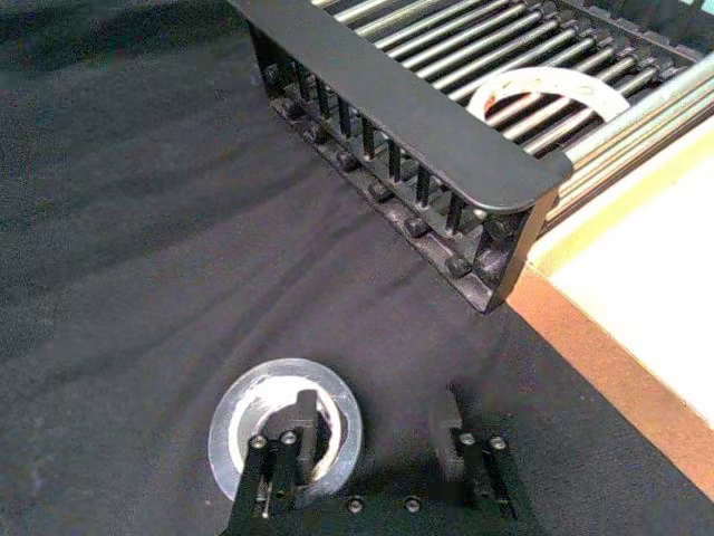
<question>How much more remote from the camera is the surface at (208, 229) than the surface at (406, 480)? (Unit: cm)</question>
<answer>7.8 cm</answer>
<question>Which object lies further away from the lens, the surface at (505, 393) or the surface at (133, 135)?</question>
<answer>The surface at (133, 135)</answer>
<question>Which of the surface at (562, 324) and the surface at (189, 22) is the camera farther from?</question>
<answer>The surface at (189, 22)</answer>
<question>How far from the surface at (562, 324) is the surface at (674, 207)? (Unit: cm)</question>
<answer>11.1 cm</answer>
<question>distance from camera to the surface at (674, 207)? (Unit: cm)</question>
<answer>23.4 cm</answer>
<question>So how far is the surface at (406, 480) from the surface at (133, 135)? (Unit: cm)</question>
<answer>28.4 cm</answer>
